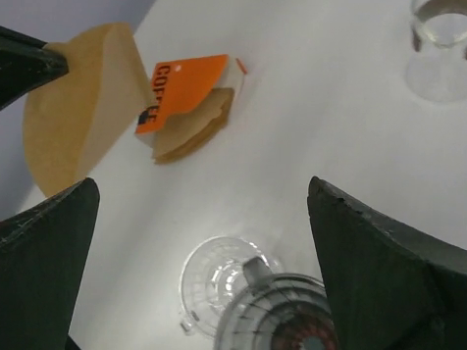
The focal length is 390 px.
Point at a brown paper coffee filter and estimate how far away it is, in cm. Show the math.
Position in the image: (77, 115)
Edge pixels: (23, 129), (149, 84)
Span in the image = sqrt((149 - 23)^2 + (129 - 84)^2) = 134 px
Physical span: about 8.1 cm
Depth = focal length * physical span / span in the image = 390 * 8.1 / 134 = 23.6 cm
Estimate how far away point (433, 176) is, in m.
0.431
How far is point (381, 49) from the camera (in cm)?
51.5
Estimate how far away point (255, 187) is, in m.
0.516
